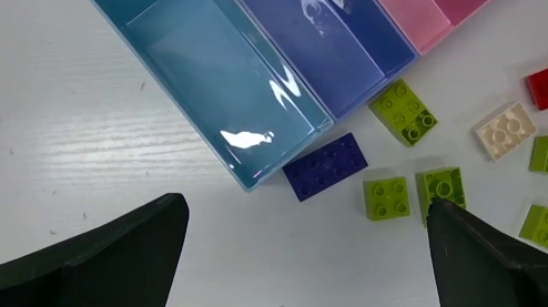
Could you tell me the width of the purple brick? Answer: 30 mm
Check the length of the purple brick. Answer: 62 mm
Looking at this photo, what's the depth of the purple brick? Answer: 348 mm
Give me the range from the camera to the medium blue tray at <168, 3>. Answer: 341 mm
